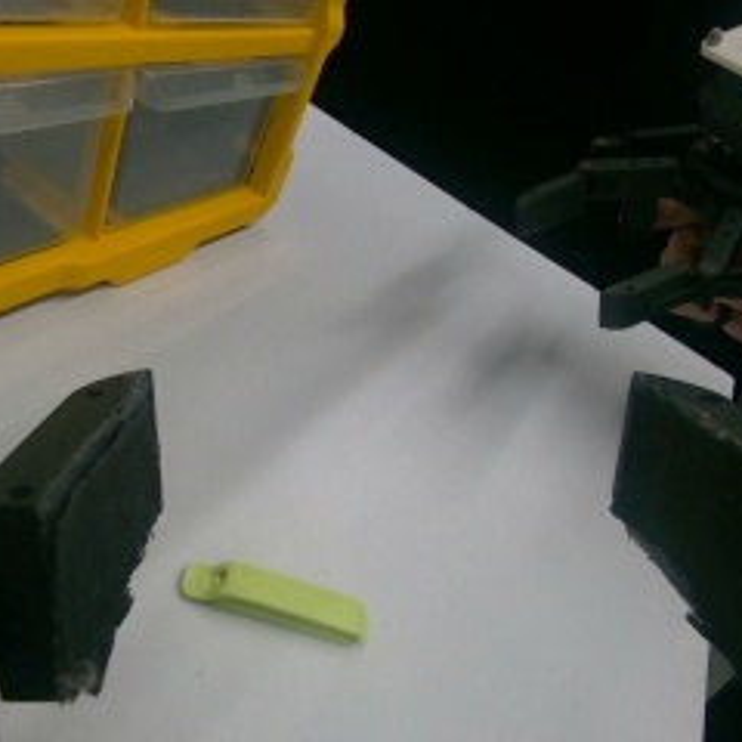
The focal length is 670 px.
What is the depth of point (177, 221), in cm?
34.7
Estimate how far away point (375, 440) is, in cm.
32.2
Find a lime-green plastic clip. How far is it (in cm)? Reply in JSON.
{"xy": [233, 585], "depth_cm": 22.7}
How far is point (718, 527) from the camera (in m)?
0.080
